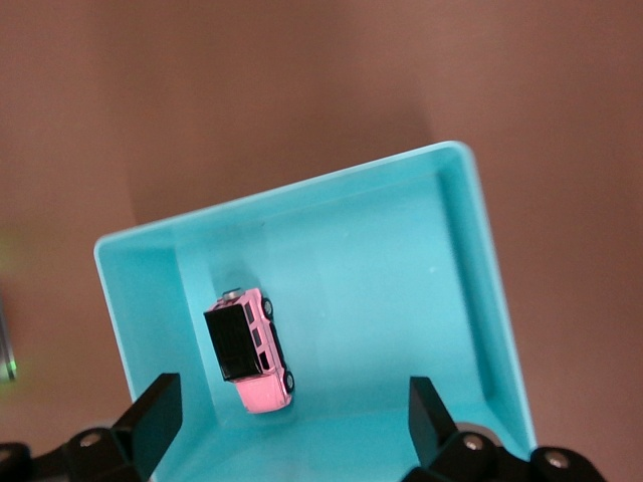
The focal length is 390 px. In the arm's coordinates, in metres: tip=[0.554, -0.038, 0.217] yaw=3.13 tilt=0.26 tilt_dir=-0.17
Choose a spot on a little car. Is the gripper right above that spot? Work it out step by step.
Little car: at (242, 328)
Where the gripper would land: (368, 286)
Offset right in the picture ≈ -0.100 m
Offset up in the picture ≈ -0.028 m
Picture right, in the arm's axes = (cos(yaw), sin(yaw)) = (cos(3.13), sin(3.13)) = (-1.000, 0.012)
Picture up, in the arm's axes = (-sin(yaw), cos(yaw)) = (-0.012, -1.000)
Move = offset right * picture right + offset up * picture up = -0.100 * (-1.000, 0.012) + (-0.028) * (-0.012, -1.000) = (0.100, 0.027) m
New position = tip + move = (0.554, -0.038) + (0.100, 0.027) = (0.654, -0.011) m
Distance to move = sqrt(0.100^2 + 0.027^2) = 0.104 m
Lined up (within 0.02 m)? 0.104 >= 0.02, so no
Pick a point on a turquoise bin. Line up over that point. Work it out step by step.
Turquoise bin: at (372, 256)
Where the gripper would land: (368, 286)
Offset right in the picture ≈ 0.005 m
Offset up in the picture ≈ 0.029 m
Picture right, in the arm's axes = (cos(yaw), sin(yaw)) = (cos(3.13), sin(3.13)) = (-1.000, 0.012)
Picture up, in the arm's axes = (-sin(yaw), cos(yaw)) = (-0.012, -1.000)
Move = offset right * picture right + offset up * picture up = 0.005 * (-1.000, 0.012) + 0.029 * (-0.012, -1.000) = (-0.005, -0.029) m
New position = tip + move = (0.554, -0.038) + (-0.005, -0.029) = (0.549, -0.067) m
Distance to move = sqrt((-0.005)^2 + (-0.029)^2) = 0.029 m
Lined up before the move (within 0.02 m)? 0.029 >= 0.02, so no
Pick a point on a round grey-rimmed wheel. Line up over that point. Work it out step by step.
Round grey-rimmed wheel: at (288, 379)
Where the gripper would land: (368, 286)
Offset right in the picture ≈ -0.074 m
Offset up in the picture ≈ -0.090 m
Picture right, in the arm's axes = (cos(yaw), sin(yaw)) = (cos(3.13), sin(3.13)) = (-1.000, 0.012)
Picture up, in the arm's axes = (-sin(yaw), cos(yaw)) = (-0.012, -1.000)
Move = offset right * picture right + offset up * picture up = -0.074 * (-1.000, 0.012) + (-0.090) * (-0.012, -1.000) = (0.075, 0.089) m
New position = tip + move = (0.554, -0.038) + (0.075, 0.089) = (0.629, 0.051) m
Distance to move = sqrt(0.075^2 + 0.089^2) = 0.116 m
Lined up before the move (within 0.02 m)? 0.116 >= 0.02, so no
